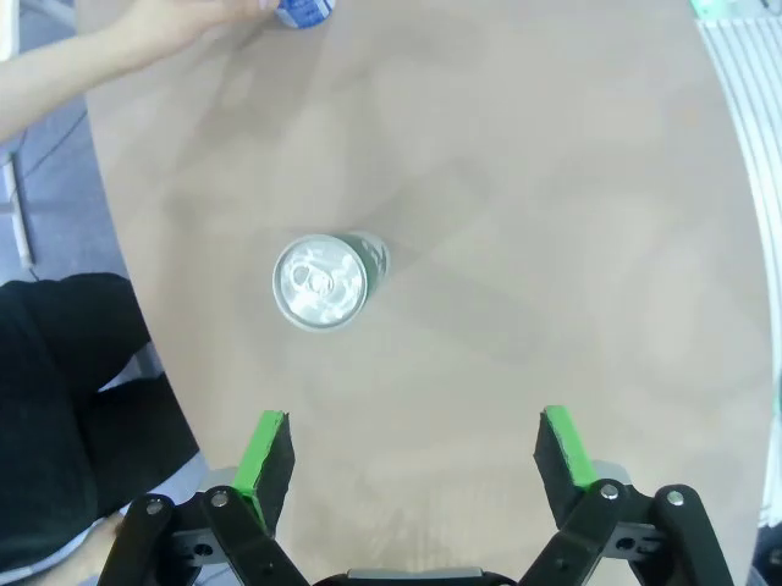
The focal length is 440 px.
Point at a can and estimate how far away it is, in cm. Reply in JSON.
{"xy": [326, 274], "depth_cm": 22.6}
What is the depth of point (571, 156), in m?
0.32
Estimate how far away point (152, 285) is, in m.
0.38
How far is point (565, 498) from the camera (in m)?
0.10
